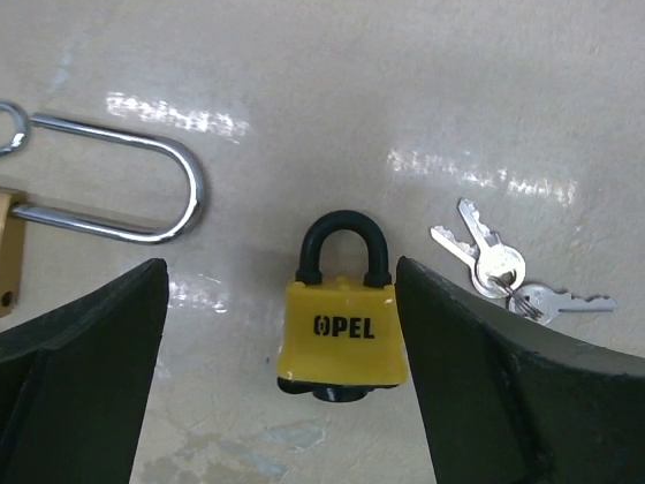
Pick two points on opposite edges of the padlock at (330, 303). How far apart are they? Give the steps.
Physical size ~ 6.8 cm
Opposite edges: (317, 220), (347, 401)
Size in pixels = sqrt((347 - 317)**2 + (401 - 220)**2) = 183 px
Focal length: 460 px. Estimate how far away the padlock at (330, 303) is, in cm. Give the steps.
Depth = focal length * physical size / size in pixels = 460 * 6.8 / 183 = 17.1 cm
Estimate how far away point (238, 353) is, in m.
0.199
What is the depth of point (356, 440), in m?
0.198
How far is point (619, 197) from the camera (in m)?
0.171
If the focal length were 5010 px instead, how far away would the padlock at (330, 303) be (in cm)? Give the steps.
Depth = focal length * physical size / size in pixels = 5010 * 6.8 / 183 = 186.2 cm
